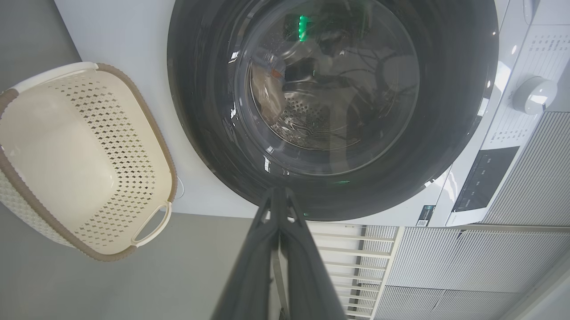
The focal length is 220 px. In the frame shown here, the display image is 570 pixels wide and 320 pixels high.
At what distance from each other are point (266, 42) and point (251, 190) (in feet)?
0.856

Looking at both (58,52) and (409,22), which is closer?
(409,22)

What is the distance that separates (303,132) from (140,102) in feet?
0.993

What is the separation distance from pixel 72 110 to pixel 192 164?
232 millimetres

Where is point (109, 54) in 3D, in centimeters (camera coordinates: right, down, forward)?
(-30.6, -17.6, 36.3)

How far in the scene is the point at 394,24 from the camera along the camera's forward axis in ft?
0.955

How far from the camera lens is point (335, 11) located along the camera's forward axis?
311 mm

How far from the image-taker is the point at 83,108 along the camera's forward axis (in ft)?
1.270

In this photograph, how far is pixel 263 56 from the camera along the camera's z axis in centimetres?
35.8

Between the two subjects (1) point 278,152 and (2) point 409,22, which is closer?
(2) point 409,22

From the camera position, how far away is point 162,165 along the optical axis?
459mm

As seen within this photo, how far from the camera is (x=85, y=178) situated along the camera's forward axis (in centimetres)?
41.7

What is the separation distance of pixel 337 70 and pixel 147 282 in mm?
672

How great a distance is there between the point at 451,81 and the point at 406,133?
92mm

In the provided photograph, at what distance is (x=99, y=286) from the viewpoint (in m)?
0.421

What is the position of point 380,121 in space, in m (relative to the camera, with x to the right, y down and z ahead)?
(0.162, -0.057, 0.366)

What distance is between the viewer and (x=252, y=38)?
1.088 feet

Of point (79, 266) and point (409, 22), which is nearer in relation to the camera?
point (409, 22)

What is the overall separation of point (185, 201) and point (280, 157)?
281 mm

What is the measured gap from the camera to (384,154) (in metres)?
0.369

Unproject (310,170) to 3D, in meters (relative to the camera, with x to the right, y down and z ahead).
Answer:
(0.049, 0.031, 0.422)
